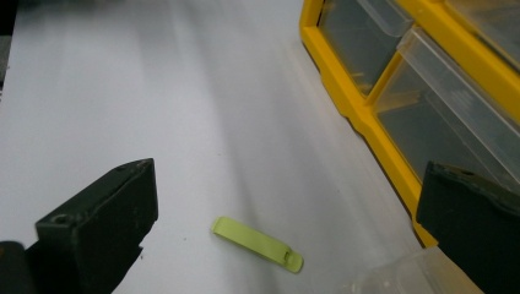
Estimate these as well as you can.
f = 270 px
<question>will need to grip the small lime-green plastic strip seen at (260, 243), how wide is it
Use millimetres. Number only.</question>
<answer>14</answer>
<question>Along whichever side is longest, how long is the small lime-green plastic strip seen at (260, 243)? Use millimetres. Number only.</question>
<answer>68</answer>
